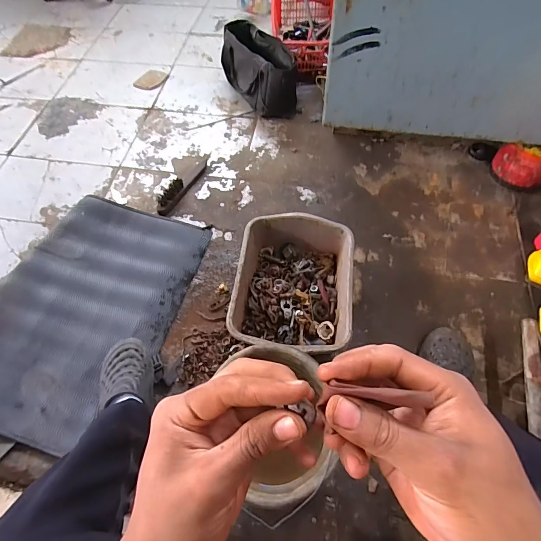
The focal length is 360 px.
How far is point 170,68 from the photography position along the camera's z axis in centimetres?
137.7

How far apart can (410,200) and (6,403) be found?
113.3cm

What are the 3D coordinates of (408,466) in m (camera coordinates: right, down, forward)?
(0.068, 0.097, 0.178)

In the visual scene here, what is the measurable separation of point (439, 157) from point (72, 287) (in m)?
1.13

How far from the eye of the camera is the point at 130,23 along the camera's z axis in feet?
5.05

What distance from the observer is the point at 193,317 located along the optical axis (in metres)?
0.89

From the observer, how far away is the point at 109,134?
1.23m

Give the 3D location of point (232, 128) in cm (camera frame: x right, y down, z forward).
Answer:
(-12.8, -48.5, 122.2)

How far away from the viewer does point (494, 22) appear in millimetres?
694

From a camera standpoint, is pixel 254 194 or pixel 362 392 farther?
pixel 254 194

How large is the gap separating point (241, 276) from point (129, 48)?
1.23m

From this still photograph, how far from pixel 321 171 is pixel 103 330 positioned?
0.76 metres

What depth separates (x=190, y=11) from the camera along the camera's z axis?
5.143 feet

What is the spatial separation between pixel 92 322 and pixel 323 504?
0.66m

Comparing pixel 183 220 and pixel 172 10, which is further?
pixel 172 10

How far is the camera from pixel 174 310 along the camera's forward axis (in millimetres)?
897

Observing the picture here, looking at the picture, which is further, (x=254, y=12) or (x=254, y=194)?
(x=254, y=12)

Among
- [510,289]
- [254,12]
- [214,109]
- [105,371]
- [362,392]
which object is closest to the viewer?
[362,392]

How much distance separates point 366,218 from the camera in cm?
101.7

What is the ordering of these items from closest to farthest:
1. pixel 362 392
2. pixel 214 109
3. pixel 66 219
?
1. pixel 362 392
2. pixel 66 219
3. pixel 214 109

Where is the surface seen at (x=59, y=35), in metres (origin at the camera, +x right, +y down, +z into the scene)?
(-0.899, -1.001, 1.522)

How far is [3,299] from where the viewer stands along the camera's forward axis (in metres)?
0.89

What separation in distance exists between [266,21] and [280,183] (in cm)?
87.1
